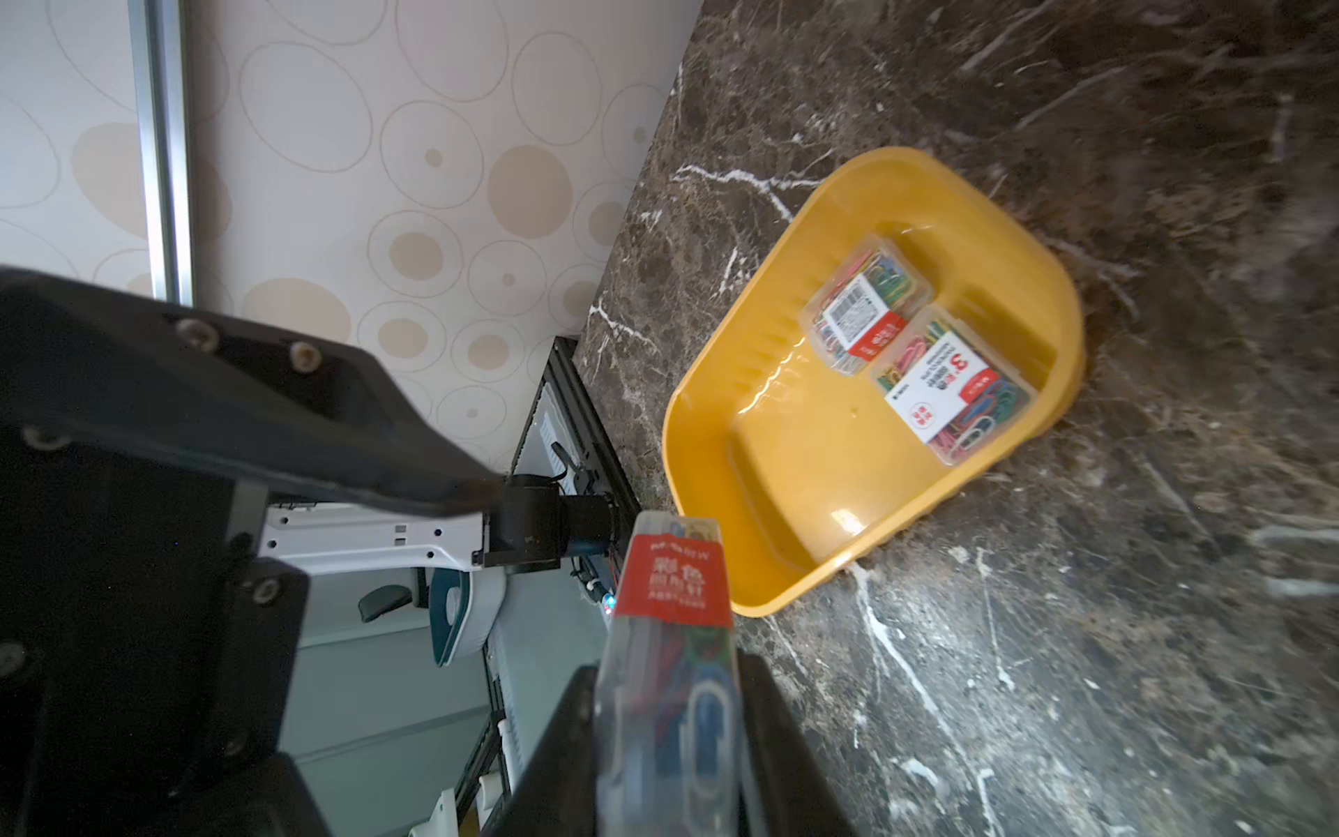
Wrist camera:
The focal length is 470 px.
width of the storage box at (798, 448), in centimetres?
16.5 cm
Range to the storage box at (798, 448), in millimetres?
336 mm
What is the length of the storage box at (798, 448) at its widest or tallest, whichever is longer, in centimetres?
24.7 cm
